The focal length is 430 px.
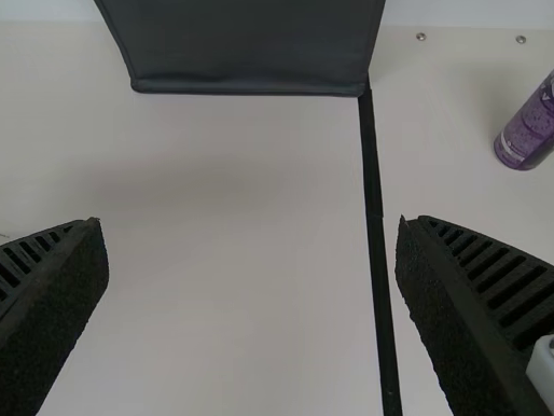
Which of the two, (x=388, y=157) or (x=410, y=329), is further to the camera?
(x=388, y=157)

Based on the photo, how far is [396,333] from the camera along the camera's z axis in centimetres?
41.8

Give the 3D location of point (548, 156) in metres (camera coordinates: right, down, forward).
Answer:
(0.327, -0.062, 0.502)

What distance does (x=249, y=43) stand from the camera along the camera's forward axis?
0.461 meters

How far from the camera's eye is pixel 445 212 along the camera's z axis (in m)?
0.471

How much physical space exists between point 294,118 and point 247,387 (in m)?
0.308

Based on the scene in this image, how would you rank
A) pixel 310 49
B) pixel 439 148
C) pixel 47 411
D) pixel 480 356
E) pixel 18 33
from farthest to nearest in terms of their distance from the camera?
1. pixel 18 33
2. pixel 439 148
3. pixel 310 49
4. pixel 47 411
5. pixel 480 356

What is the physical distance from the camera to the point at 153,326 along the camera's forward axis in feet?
1.374

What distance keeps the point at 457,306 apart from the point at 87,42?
61.2 centimetres

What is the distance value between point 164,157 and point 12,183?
17.2 centimetres

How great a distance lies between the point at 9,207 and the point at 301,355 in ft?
1.163

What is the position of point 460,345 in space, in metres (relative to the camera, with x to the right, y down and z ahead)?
(0.034, 0.025, 0.077)

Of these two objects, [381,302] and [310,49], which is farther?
[310,49]

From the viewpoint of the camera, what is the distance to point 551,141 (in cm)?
43.6

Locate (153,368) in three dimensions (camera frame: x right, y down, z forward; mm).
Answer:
(-117, 152, 403)

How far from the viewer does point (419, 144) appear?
0.506 metres

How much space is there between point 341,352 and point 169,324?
17.0 centimetres

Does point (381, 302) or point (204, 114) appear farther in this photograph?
point (204, 114)

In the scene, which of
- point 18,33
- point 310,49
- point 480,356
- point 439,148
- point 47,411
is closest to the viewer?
point 480,356

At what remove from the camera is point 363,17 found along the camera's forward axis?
431mm

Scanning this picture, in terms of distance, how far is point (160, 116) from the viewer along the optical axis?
1.697 feet

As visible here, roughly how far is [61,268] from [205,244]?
36.6 centimetres

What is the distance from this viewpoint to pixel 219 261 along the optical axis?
44.6 cm
